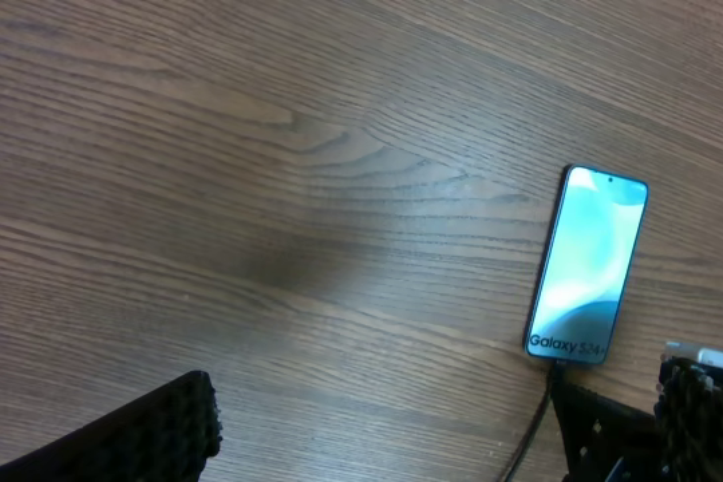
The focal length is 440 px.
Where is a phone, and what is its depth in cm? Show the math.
Pixel: (603, 200)
Opposite edges: (563, 359), (609, 173)
Span in pixels = √((609 - 563)² + (359 - 173)²) = 192 px
Physical span ≈ 15.5 cm
Depth = focal length × physical span / span in pixels = 440 × 15.5 / 192 = 35.5 cm
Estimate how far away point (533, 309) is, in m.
0.356
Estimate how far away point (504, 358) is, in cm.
35.7
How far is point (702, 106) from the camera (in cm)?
36.4
